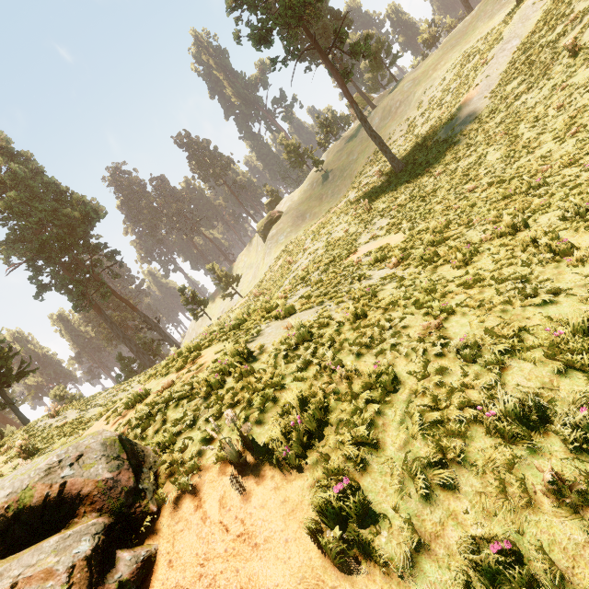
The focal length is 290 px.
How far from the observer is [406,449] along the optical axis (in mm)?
3648

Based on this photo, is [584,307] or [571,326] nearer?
[571,326]

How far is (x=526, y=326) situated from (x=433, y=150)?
20.0m

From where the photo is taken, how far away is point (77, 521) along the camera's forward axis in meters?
3.42

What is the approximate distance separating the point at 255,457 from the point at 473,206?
1153 cm

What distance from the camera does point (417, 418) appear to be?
149 inches

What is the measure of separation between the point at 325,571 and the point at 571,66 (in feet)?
68.4

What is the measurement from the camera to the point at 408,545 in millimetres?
2922

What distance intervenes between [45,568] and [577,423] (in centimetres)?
568

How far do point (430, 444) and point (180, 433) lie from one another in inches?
152

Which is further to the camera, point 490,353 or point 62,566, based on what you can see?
point 490,353

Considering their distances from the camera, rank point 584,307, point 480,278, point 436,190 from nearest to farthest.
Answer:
point 584,307, point 480,278, point 436,190

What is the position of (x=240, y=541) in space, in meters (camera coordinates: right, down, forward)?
(-0.61, 2.79, 3.32)

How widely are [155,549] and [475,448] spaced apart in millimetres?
3948

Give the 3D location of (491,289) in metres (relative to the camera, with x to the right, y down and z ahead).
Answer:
(3.92, -0.10, 5.86)

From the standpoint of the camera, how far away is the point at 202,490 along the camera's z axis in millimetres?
3936

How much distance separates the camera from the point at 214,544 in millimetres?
3365

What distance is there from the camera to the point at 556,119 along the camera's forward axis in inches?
473

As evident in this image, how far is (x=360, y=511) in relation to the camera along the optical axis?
3.10 m

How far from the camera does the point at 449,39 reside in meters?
35.5

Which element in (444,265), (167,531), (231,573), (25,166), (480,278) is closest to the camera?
(231,573)

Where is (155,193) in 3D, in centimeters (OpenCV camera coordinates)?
(-3639, -2648, 7738)
